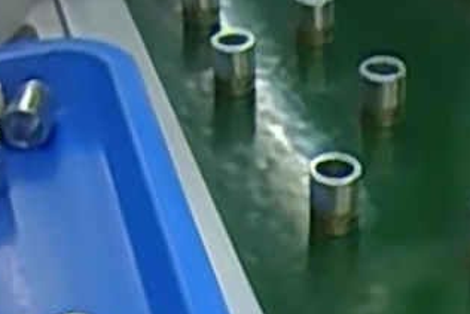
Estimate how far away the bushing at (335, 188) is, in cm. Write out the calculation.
Endpoints: (335, 151), (335, 236)
True span ≈ 3.8 cm
Span in pixels = 236 - 151 = 85 px
Focal length ≈ 1160 px
Depth = focal length · true span / span in pixels = 1160 · 3.8 / 85 = 51.9 cm
